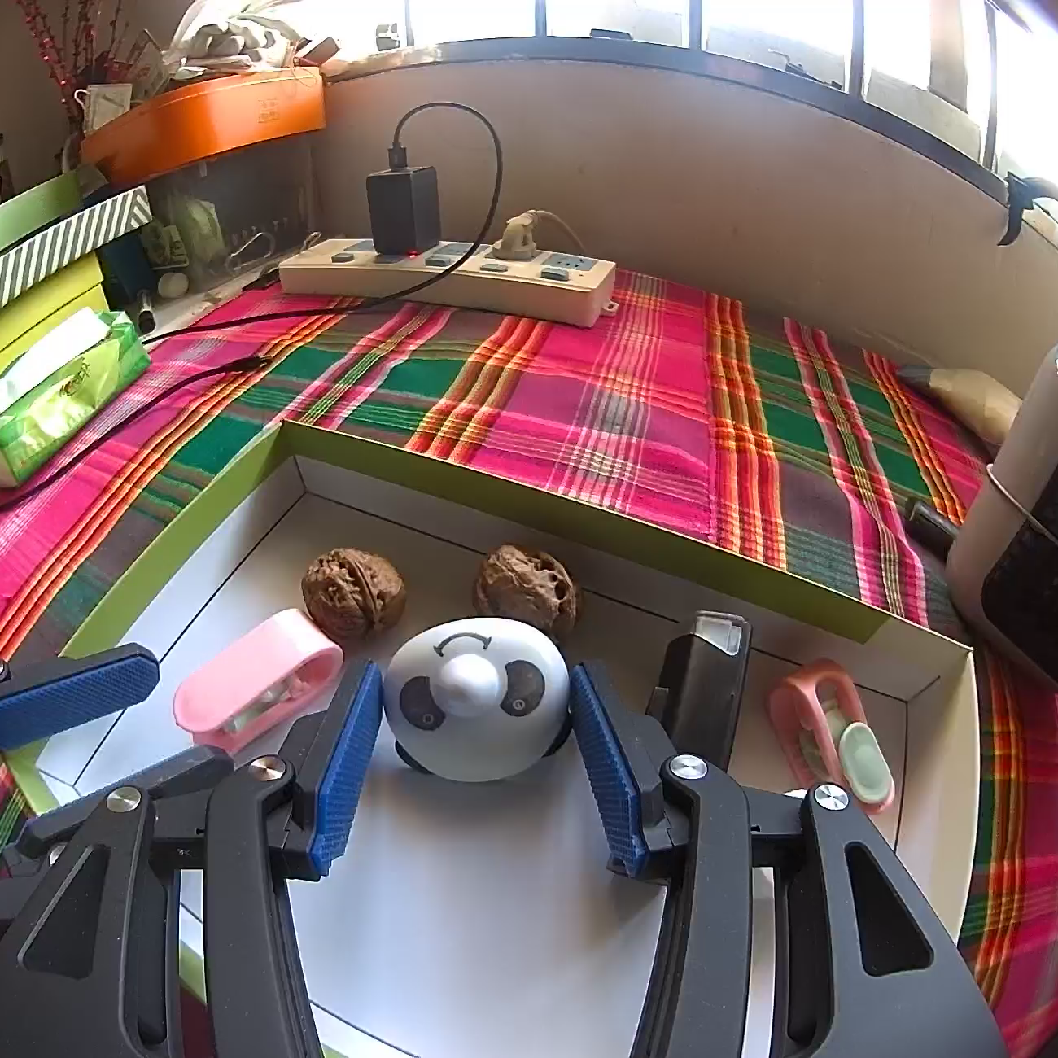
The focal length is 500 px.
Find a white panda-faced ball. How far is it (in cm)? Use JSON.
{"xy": [477, 688], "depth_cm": 10.8}
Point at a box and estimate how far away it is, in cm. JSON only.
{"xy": [486, 894], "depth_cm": 9.9}
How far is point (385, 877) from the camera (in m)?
0.102
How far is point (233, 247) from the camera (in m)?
0.398
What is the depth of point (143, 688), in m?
0.112
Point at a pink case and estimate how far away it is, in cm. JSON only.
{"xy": [287, 644], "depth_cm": 12.1}
